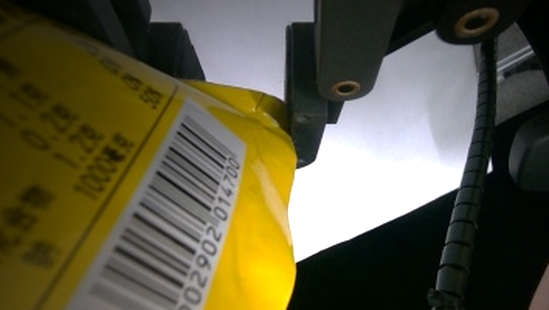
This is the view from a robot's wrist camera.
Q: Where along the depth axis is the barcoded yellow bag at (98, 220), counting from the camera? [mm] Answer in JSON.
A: {"answer_mm": 46}
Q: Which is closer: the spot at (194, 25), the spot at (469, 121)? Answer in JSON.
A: {"answer": "spot at (194, 25)"}
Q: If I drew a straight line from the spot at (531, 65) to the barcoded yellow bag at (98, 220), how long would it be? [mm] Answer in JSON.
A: {"answer_mm": 1407}
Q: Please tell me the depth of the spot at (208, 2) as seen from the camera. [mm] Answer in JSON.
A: {"answer_mm": 196}
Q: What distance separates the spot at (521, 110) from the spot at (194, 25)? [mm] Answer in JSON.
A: {"answer_mm": 1263}
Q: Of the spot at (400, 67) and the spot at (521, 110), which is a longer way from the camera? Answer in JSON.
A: {"answer": "spot at (521, 110)"}
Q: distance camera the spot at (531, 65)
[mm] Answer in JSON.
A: {"answer_mm": 1107}
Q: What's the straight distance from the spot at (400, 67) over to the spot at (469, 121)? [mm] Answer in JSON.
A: {"answer_mm": 107}
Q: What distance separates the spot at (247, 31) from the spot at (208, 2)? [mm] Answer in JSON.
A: {"answer_mm": 29}
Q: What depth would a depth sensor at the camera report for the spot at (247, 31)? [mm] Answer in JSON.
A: {"answer_mm": 213}
